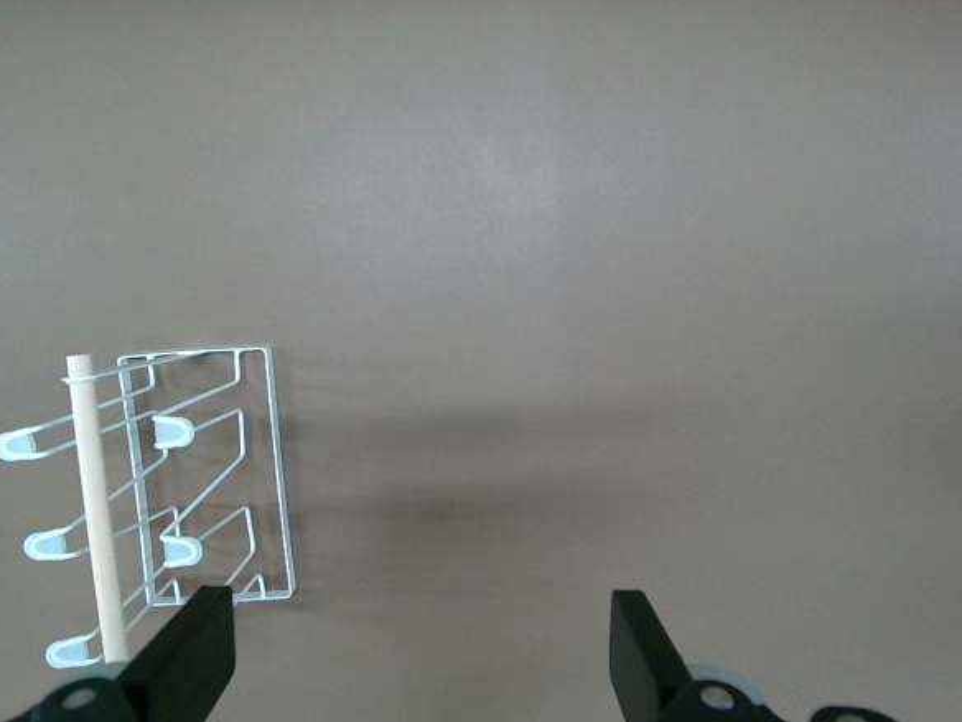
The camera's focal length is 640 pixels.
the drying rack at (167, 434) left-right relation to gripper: left
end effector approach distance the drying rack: 24 cm
